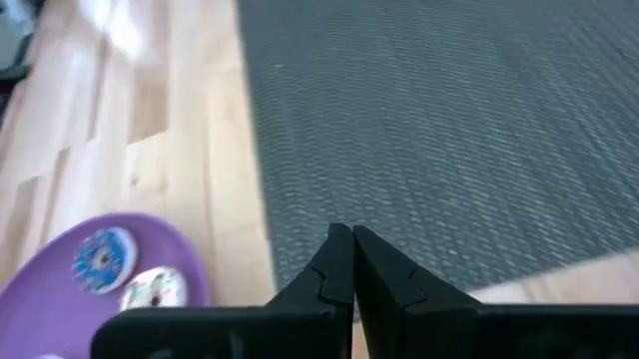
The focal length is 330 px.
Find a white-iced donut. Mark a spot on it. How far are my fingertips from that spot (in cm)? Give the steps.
Where the fingertips would meet: at (355, 237), depth ≈ 10.9 cm
White-iced donut: at (156, 289), depth ≈ 22.4 cm
Ahead = object depth − fingertip depth = 22.4 − 10.9 = 11.5 cm
Right of the fingertips ≈ -12.7 cm
Down from the fingertips ≈ 5.6 cm
Distance = √(ahead² + right² + down²) = √(11.5² + (-12.7)² + 5.6²) = 18.0 cm
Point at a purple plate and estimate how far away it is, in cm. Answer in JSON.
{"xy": [54, 314], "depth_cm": 24.8}
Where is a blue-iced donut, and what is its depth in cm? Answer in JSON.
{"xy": [107, 252], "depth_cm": 24.6}
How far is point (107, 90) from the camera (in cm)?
38.0
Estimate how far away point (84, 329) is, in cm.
23.8
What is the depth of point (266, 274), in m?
0.229
